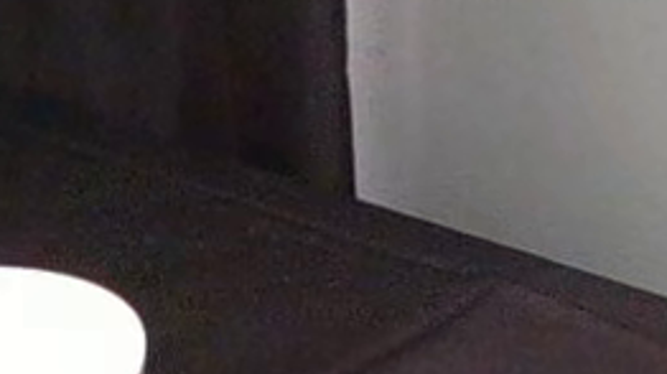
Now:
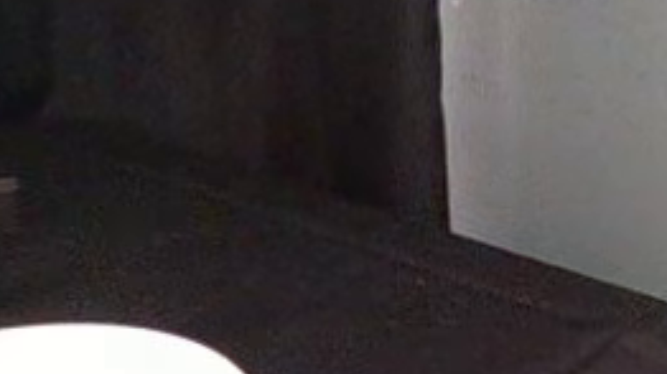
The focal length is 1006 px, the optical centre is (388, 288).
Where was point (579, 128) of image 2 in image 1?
[478, 101]
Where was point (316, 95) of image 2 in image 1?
[224, 66]
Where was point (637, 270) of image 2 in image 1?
[533, 238]
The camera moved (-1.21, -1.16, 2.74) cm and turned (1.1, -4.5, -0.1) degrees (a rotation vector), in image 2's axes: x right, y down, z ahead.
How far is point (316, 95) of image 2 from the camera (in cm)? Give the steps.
Match in image 1: (224, 66)
Lens distortion: small
With the camera's turn undone = (224, 66) rotated by (-1.1, 4.5, 0.1) degrees = (305, 88)
Shift in x = 305 - 316 = -11 px
Pixels from centre = 305 - 388 = -83 px
Depth = (focal length × move right - pixels from centre × move ahead) / shift = (1006 × (-1.21) - (-83) × 2.74) / (-11) = (-1217.26 - (-227.42)) / (-11) = -989.84 / (-11) = 90.0 cm
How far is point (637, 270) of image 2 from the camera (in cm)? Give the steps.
Match in image 1: (533, 238)
Lens distortion: small
With the camera's turn undone = (533, 238) rotated by (-1.1, 4.5, 0.1) degrees = (615, 257)
Shift in x = 615 - 637 = -22 px
Pixels from centre = 615 - 388 = 227 px
Depth = (focal length × move right - pixels from centre × move ahead) / shift = (1006 × (-1.21) - 227 × 2.74) / (-22) = (-1217.26 - 621.98) / (-22) = -1839.24 / (-22) = 83.6 cm
